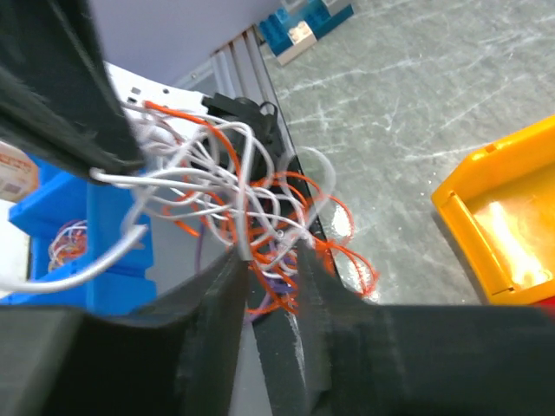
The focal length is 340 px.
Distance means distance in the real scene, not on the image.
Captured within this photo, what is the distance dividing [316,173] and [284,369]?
0.770ft

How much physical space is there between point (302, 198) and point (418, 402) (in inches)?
15.82

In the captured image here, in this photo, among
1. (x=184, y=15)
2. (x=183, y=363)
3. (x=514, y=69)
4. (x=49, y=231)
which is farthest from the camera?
(x=49, y=231)

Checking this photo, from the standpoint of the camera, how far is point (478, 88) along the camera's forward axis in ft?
1.232

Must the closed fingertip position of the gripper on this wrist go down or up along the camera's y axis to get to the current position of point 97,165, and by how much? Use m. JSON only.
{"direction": "up", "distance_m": 0.030}

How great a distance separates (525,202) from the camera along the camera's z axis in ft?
1.051

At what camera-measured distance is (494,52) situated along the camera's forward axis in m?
0.380

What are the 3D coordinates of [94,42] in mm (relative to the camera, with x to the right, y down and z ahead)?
(-57, -49, 101)

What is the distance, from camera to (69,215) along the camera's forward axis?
552mm

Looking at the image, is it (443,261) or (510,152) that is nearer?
(510,152)

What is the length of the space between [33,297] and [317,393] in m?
0.514

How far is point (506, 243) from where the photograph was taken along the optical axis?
12.50 inches

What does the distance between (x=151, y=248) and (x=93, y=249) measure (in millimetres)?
115

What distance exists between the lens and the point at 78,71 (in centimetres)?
9.5

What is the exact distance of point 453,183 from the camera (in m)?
0.304

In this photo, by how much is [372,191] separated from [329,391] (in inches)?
13.92

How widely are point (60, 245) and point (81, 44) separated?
1.692 feet

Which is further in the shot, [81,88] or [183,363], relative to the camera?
[81,88]

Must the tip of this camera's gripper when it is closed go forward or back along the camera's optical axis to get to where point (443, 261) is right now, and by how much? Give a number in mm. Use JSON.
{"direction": "forward", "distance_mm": 189}

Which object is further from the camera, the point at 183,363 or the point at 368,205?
the point at 368,205

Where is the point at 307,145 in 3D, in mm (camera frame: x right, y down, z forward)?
(31, -82, 459)

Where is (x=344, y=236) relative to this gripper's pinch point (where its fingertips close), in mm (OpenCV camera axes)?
(75, 16, 245)

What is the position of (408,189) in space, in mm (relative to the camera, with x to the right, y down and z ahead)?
(138, -19, 377)

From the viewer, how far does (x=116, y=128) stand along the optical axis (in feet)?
0.324

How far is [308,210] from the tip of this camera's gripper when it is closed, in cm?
27.9

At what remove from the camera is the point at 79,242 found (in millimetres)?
513

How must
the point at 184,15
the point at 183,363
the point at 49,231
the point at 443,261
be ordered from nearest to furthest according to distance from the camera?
the point at 183,363, the point at 443,261, the point at 184,15, the point at 49,231
